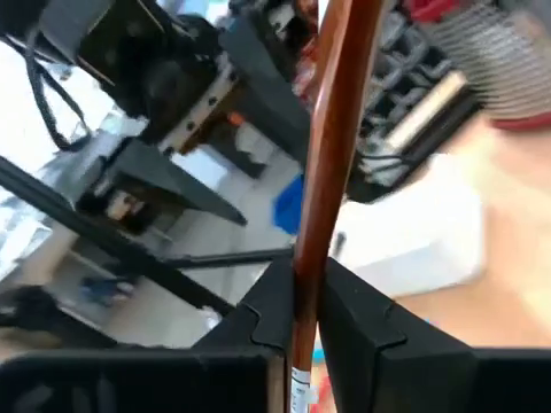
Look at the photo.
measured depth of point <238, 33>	8.2 inches
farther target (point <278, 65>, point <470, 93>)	point <470, 93>
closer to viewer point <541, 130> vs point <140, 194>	point <140, 194>
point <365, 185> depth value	25.1 inches
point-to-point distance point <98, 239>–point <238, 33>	22.2 inches
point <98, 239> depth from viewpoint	25.9 inches
